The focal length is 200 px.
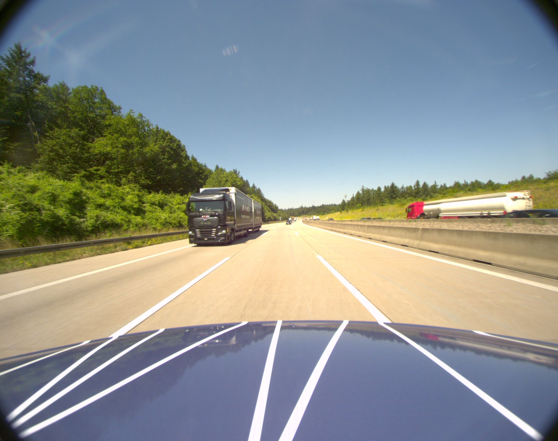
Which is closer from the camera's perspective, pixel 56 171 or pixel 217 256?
pixel 217 256

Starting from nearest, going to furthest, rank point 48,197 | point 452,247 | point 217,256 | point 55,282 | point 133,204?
1. point 55,282
2. point 452,247
3. point 217,256
4. point 48,197
5. point 133,204

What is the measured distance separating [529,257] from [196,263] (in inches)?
403

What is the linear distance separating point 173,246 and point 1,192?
959 cm

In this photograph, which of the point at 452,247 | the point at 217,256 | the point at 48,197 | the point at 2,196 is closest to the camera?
the point at 452,247

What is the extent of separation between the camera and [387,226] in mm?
14748

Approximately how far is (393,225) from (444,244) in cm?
696

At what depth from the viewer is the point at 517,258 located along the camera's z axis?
5310mm

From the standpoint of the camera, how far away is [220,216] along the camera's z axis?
12011 millimetres

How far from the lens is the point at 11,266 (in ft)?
23.6

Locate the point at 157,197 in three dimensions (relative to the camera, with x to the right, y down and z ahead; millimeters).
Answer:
(-15850, -3274, 25270)

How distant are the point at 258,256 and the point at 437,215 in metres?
29.6

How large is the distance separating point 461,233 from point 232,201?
12.9 meters

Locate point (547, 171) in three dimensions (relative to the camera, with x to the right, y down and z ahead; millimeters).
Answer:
(38146, -7260, 28001)

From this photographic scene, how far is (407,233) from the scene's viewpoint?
10.1 meters

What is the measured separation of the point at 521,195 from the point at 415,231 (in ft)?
49.9

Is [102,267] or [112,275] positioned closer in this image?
[112,275]

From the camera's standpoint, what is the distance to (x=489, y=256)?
5998 millimetres

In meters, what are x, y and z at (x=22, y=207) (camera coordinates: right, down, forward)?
(-13.45, -0.80, 10.25)

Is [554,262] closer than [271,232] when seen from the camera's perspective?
Yes

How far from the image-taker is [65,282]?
5.76 meters

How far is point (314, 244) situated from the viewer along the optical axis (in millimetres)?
12799

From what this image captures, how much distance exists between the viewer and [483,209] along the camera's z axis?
19.1 meters
